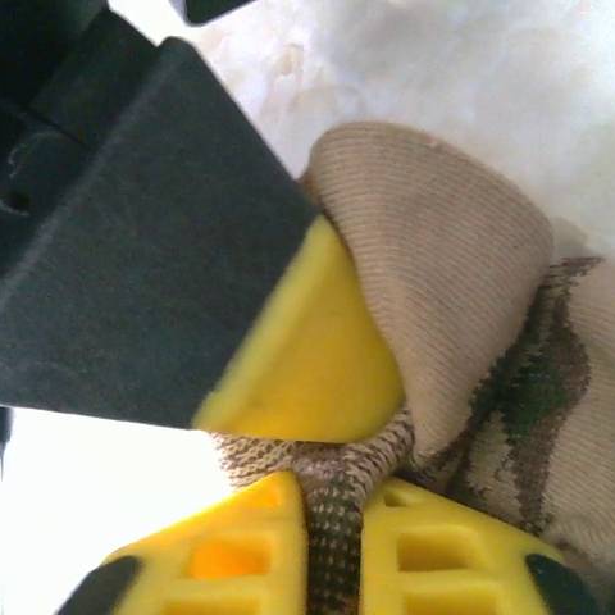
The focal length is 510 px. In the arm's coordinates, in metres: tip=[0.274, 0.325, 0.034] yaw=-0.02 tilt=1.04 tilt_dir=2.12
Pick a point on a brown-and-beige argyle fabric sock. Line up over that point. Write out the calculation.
Brown-and-beige argyle fabric sock: pixel (568, 410)
Going straight down, the gripper lands at: (407, 503)
Gap right in the picture: about 0.040 m
Gap up in the picture: about 0.015 m
Picture right, in the arm's axes = (cos(yaw), sin(yaw)) = (cos(-0.02), sin(-0.02)) = (1.000, -0.020)
Picture up, in the arm's axes = (-sin(yaw), cos(yaw)) = (0.020, 1.000)
Move = gap right * picture right + gap up * picture up = 0.040 * (1.000, -0.020) + 0.015 * (0.020, 1.000) = (0.040, 0.014) m
Goal = tip + move = (0.274, 0.325) + (0.040, 0.014) = (0.314, 0.339) m
Distance to move = sqrt(0.040^2 + 0.014^2) = 0.042 m
Lined up to begin with (within 0.02 m)? 0.042 >= 0.02, so no
